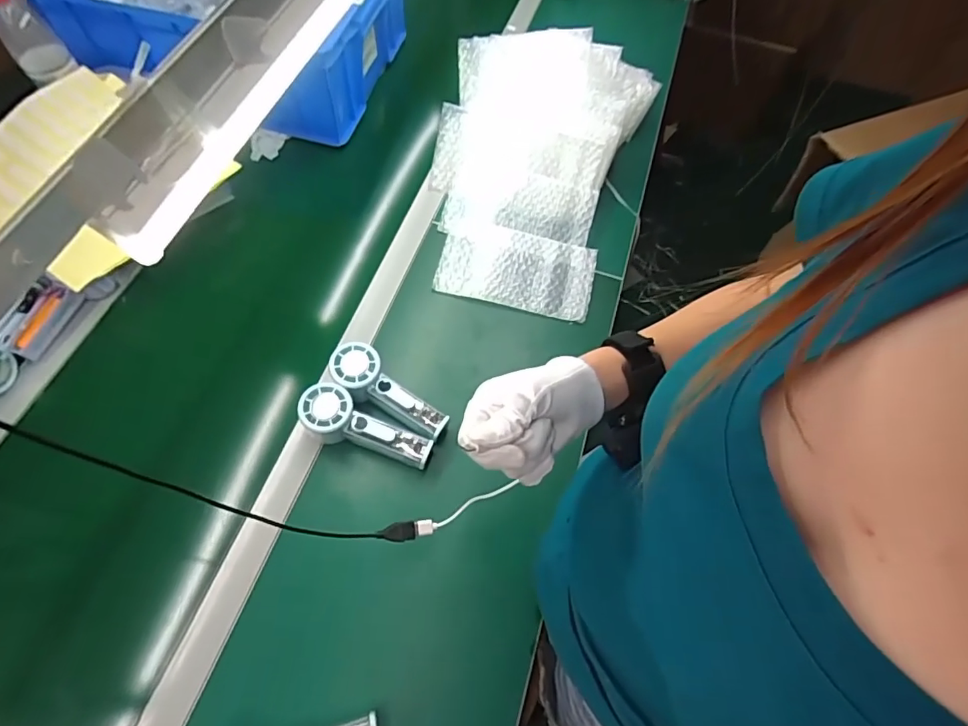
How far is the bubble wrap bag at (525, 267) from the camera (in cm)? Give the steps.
Endpoints: (441, 253), (592, 287)
Physical size ~ 22.5 cm
Size in pixels = sqrt((592 - 441)**2 + (287 - 253)**2) = 155 px
Focal length ~ 510 px
Depth = focal length * physical size / size in pixels = 510 * 22.5 / 155 = 74.0 cm
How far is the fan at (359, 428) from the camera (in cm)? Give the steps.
Endpoints: (301, 395), (424, 468)
Physical size ~ 16.6 cm
Size in pixels = sqrt((424 - 301)**2 + (468 - 395)**2) = 143 px
Depth = focal length * physical size / size in pixels = 510 * 16.6 / 143 = 59.2 cm
